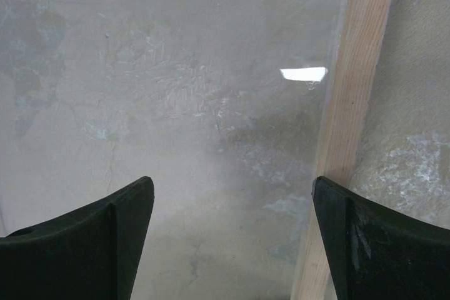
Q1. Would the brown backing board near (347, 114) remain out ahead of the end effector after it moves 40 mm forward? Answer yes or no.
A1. no

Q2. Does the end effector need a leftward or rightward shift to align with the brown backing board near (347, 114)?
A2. right

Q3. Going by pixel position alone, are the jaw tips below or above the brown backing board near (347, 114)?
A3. below

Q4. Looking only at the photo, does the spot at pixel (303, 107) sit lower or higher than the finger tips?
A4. higher

